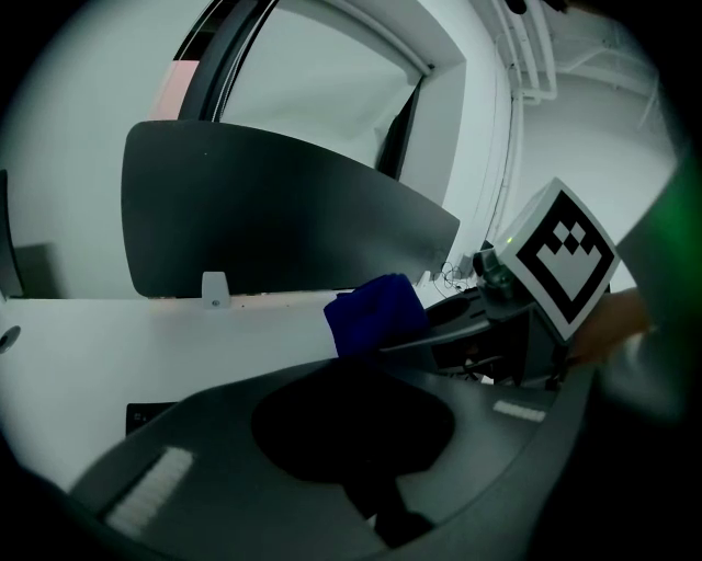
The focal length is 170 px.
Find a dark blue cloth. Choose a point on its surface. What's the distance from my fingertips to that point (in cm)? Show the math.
Where the fingertips would meet: at (360, 354), depth ≈ 11.0 cm
Dark blue cloth: at (384, 310), depth ≈ 12.5 cm
Ahead = object depth - fingertip depth = 12.5 - 11.0 = 1.5 cm
Right of the fingertips ≈ 1.9 cm
Down from the fingertips ≈ -2.8 cm
Distance = √(ahead² + right² + down²) = √(1.5² + 1.9² + (-2.8)²) = 3.7 cm
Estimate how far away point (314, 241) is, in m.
0.264
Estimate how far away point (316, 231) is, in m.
0.258
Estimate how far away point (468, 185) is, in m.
0.607
